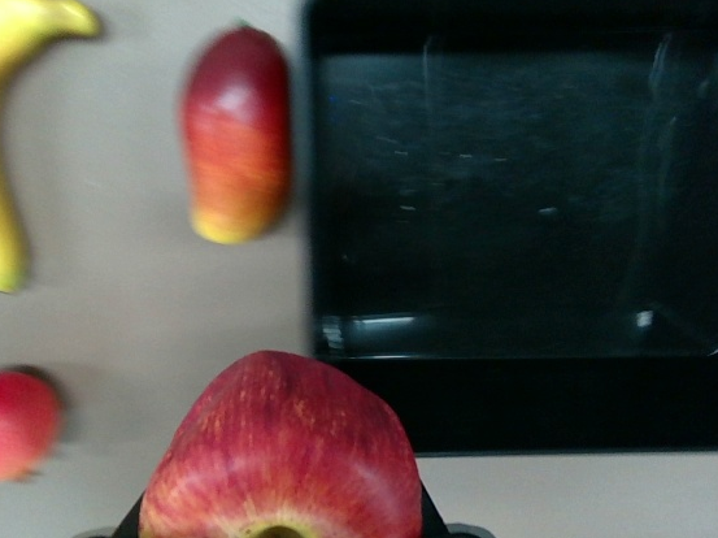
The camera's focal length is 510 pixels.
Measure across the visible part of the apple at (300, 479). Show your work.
Physical size ≈ 6.5 cm
Endpoints: (151, 479), (420, 479)
Size in pixels = 420 − 151 = 269 px
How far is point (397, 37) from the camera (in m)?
0.291
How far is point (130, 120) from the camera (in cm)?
31.5
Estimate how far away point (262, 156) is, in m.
0.273
